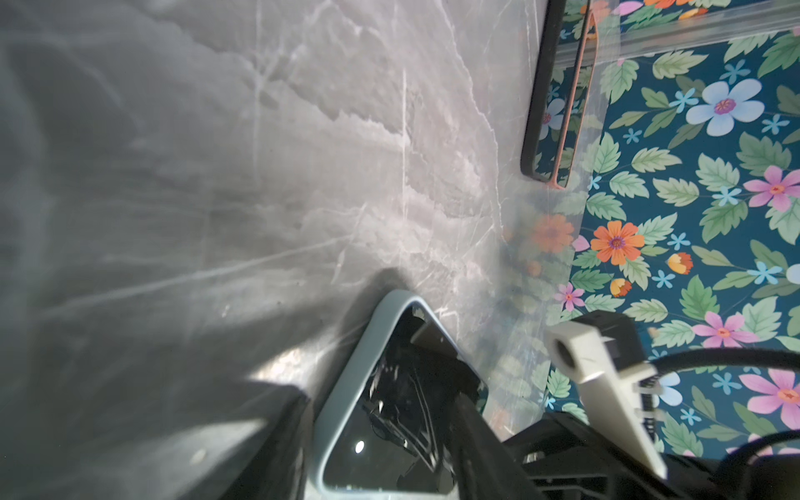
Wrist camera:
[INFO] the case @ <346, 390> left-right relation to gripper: left
